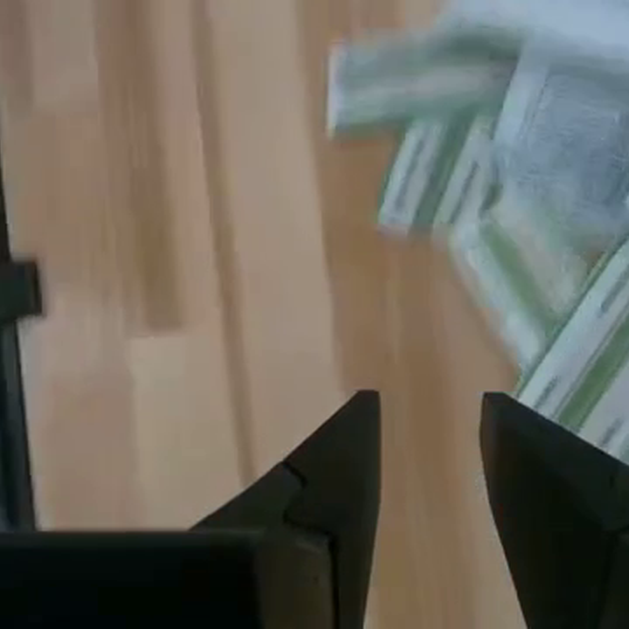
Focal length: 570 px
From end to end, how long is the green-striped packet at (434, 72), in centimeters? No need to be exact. 7 cm
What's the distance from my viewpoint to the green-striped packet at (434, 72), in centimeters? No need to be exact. 19 cm
